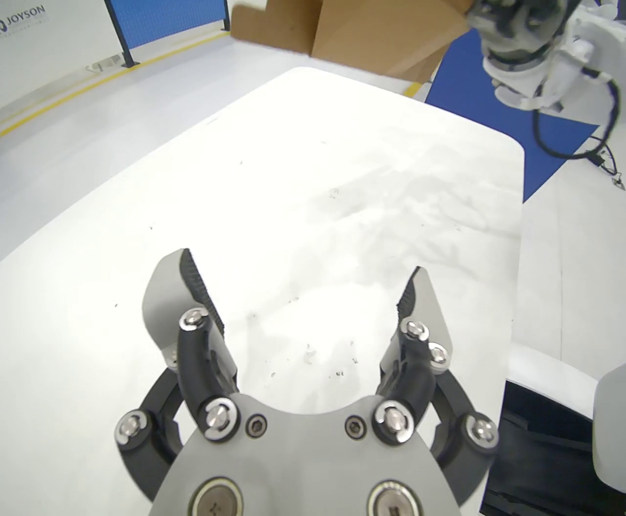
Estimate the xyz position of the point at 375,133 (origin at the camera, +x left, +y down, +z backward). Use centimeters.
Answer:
(-14.3, -26.2, -46.4)

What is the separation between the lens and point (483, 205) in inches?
14.77

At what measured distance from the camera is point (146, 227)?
1.019 feet

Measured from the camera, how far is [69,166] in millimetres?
1321

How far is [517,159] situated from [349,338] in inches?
21.02

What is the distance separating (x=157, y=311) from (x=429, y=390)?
0.097 m

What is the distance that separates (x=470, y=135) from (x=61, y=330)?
2.487 ft

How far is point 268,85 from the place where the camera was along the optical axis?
53.8 centimetres

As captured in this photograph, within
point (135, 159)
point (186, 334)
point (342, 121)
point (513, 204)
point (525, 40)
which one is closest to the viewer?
point (186, 334)

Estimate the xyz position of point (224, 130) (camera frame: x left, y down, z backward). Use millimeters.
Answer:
(152, -254, -438)

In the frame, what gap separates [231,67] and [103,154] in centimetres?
152.4

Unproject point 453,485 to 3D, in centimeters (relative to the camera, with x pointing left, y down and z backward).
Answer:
(-3.9, 5.8, -5.6)

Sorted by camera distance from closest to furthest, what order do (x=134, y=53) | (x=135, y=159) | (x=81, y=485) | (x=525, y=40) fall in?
(x=525, y=40) → (x=81, y=485) → (x=135, y=159) → (x=134, y=53)

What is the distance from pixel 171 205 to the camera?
334mm

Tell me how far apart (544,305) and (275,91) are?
1.437m

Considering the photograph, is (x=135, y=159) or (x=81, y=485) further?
(x=135, y=159)

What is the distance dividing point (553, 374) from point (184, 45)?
12.569 ft

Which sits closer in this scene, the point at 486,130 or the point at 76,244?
the point at 76,244

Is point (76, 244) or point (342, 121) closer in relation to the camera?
point (76, 244)

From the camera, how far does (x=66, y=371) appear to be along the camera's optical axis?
213mm

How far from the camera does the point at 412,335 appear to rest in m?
0.085

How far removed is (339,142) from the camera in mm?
439

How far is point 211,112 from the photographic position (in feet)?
5.612
